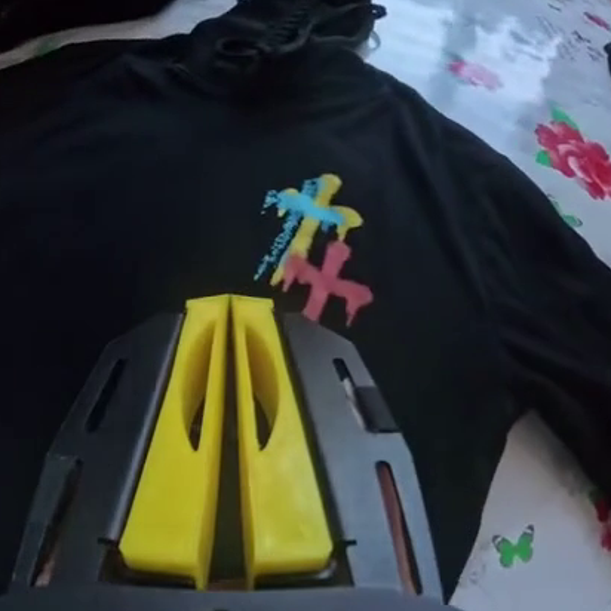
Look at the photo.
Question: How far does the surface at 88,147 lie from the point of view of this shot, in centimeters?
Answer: 36.7 cm

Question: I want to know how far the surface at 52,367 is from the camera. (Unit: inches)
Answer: 10.6 in

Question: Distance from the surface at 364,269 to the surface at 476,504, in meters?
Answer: 0.197 m

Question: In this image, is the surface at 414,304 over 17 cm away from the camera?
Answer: Yes

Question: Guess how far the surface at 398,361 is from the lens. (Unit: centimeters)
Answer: 30.3 cm

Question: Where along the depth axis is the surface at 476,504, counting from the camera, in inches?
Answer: 10.5 in

